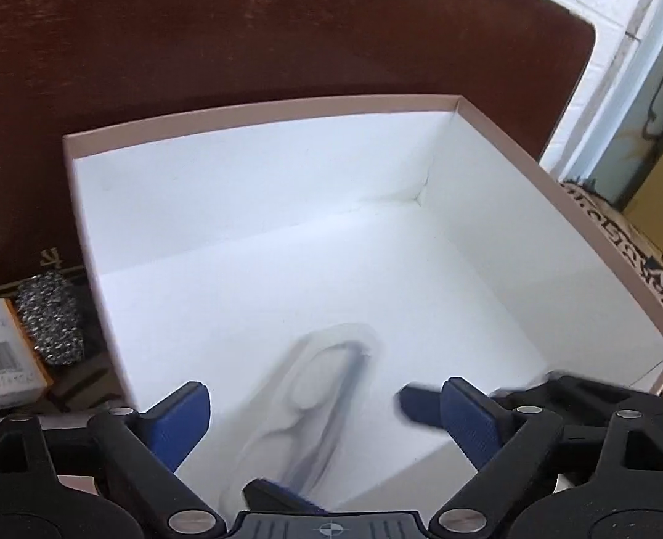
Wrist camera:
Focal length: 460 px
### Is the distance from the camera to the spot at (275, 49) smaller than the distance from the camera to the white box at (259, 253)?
yes

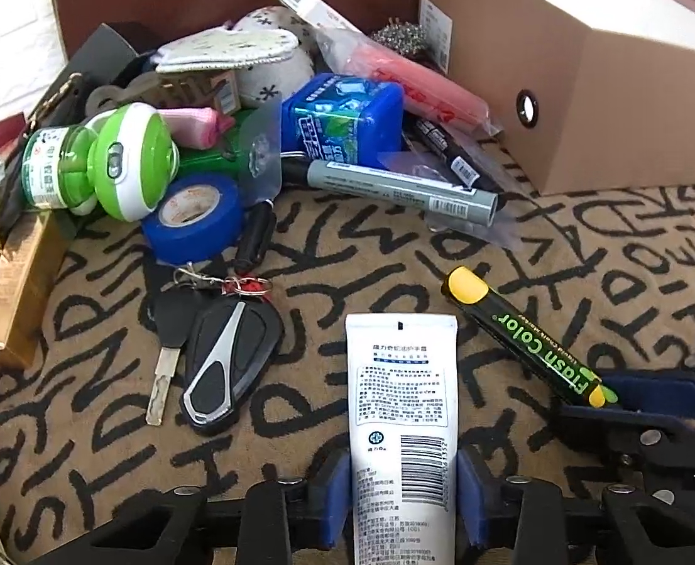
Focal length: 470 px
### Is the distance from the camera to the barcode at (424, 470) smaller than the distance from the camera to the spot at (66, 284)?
yes

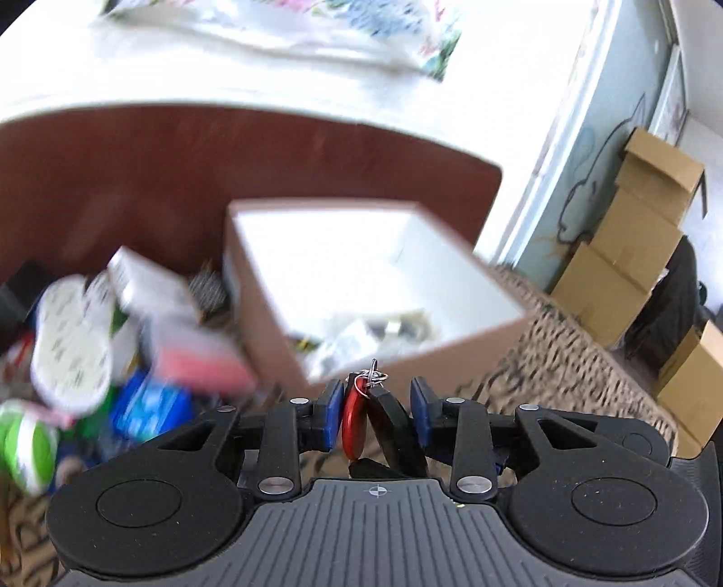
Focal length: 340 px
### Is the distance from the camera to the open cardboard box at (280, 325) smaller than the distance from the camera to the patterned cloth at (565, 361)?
yes

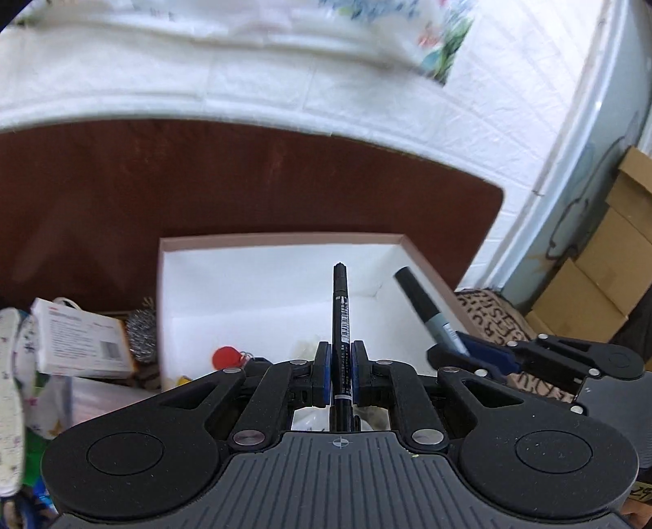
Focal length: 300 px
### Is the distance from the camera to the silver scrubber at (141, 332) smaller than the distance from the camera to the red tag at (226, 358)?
yes

